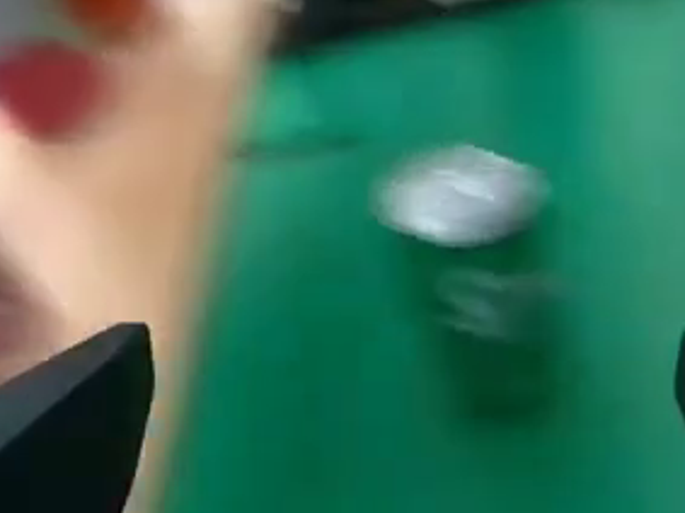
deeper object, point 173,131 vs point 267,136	Point 267,136.
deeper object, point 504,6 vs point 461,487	Point 504,6.
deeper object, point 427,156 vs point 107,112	Point 427,156.
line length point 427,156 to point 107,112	8.6 inches.
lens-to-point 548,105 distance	20.8 inches.
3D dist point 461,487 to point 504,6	16.2 inches.
